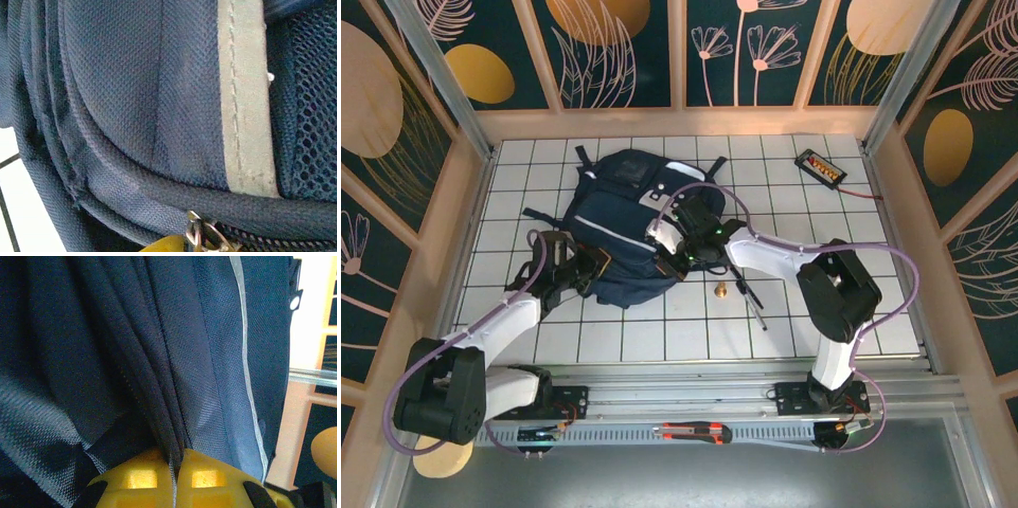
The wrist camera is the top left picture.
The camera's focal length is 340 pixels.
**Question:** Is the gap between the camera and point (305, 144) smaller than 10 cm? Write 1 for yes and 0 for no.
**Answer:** 1

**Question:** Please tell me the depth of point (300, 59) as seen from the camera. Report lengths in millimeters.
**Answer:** 70 mm

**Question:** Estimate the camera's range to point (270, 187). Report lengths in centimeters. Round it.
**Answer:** 6 cm

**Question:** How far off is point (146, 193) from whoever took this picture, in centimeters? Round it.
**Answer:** 7 cm

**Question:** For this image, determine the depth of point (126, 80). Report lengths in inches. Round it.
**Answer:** 3 in

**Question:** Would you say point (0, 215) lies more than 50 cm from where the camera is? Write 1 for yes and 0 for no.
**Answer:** 0

